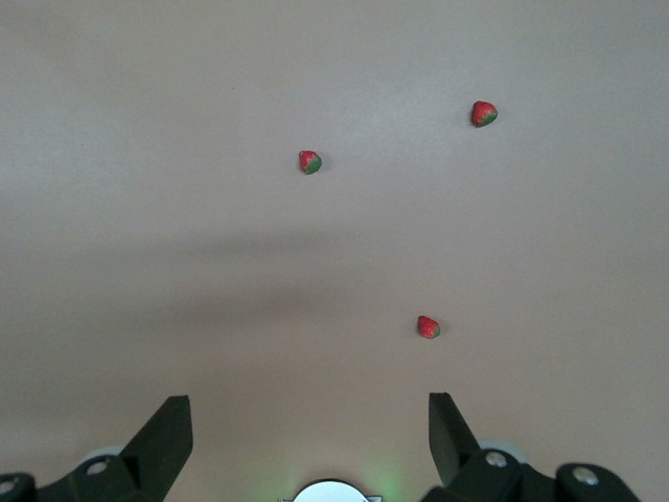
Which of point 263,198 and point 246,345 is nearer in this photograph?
point 263,198

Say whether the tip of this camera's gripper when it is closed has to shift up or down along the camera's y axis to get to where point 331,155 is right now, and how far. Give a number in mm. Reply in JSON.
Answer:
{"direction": "up", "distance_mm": 205}

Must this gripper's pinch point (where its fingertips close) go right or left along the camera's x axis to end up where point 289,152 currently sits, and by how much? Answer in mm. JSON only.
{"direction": "left", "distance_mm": 61}

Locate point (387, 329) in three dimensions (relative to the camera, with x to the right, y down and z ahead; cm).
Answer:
(8.2, 12.6, 66.2)

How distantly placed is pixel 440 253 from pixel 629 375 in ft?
1.274

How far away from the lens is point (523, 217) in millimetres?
617

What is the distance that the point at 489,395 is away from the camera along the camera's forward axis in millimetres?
684

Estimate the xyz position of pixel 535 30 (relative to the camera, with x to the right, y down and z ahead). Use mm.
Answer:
(280, -313, 565)

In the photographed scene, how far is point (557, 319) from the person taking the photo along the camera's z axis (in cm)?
65.2

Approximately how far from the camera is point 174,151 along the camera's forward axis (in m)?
0.607

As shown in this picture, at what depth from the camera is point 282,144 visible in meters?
0.602

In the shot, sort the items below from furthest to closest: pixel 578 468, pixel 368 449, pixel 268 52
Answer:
pixel 368 449, pixel 268 52, pixel 578 468

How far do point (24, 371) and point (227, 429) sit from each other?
361 mm

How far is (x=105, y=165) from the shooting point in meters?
0.613

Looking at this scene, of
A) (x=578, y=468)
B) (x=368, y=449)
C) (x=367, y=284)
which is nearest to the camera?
(x=578, y=468)

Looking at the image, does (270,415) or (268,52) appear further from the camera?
(270,415)

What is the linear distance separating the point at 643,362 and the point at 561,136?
402 mm

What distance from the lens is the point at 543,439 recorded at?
0.701 m

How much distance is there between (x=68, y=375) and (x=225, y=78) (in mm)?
562

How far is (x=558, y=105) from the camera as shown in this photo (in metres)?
0.582

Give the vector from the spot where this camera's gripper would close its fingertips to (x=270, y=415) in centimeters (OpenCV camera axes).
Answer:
(-10.5, 22.2, 53.3)

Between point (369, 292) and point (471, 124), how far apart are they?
296 mm

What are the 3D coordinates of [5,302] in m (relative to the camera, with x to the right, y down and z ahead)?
(-0.550, 0.083, 0.664)

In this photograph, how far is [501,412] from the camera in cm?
69.1

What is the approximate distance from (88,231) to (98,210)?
40mm

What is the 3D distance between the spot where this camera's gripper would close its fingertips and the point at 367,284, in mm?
487
